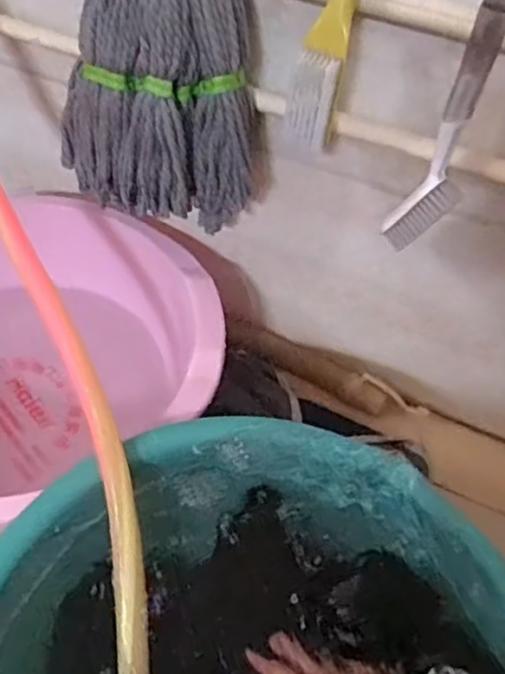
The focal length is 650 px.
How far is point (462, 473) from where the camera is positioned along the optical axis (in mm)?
809

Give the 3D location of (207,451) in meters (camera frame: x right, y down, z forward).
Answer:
(-0.038, 0.092, 0.554)

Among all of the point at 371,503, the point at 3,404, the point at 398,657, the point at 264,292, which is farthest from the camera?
the point at 264,292

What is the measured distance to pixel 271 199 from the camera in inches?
27.71

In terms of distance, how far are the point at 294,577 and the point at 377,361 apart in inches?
13.85

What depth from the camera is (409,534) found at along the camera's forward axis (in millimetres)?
540

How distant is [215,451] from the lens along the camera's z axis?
55.4cm

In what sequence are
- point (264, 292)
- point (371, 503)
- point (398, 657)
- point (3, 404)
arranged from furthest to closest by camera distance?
point (264, 292) → point (3, 404) → point (371, 503) → point (398, 657)

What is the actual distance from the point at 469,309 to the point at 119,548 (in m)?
0.441

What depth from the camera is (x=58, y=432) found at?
73.1 cm

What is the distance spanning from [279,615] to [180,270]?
1.111ft

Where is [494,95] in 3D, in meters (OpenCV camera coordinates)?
(0.200, -0.200, 0.535)

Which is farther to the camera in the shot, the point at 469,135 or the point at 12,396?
the point at 12,396

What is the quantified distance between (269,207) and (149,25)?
282mm

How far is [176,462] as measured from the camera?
54.5 centimetres

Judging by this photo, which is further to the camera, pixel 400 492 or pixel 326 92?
pixel 400 492

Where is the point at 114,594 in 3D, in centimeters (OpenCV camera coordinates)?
(-9.9, 18.0, 48.2)

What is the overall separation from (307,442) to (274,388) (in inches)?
9.85

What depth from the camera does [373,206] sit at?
25.75 inches

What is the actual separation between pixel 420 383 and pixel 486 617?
333mm

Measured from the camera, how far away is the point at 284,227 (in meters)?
0.726

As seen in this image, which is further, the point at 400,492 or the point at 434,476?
the point at 434,476

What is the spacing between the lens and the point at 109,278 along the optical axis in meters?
0.757
